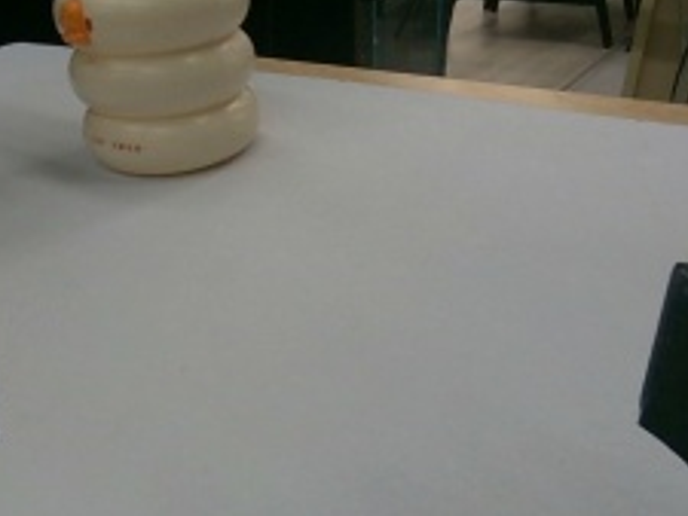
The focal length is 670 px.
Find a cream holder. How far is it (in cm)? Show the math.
Pixel: (163, 62)
Edges: (70, 78), (253, 56)
Size in the image = sqrt((253 - 70)^2 + (78 - 56)^2) = 184 px
Physical size ≈ 9.8 cm
Distance = focal length * physical size / size in the image = 670 * 9.8 / 184 = 35.7 cm
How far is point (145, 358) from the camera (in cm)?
23.7
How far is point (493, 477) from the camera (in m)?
0.181
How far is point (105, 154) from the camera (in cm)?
36.7
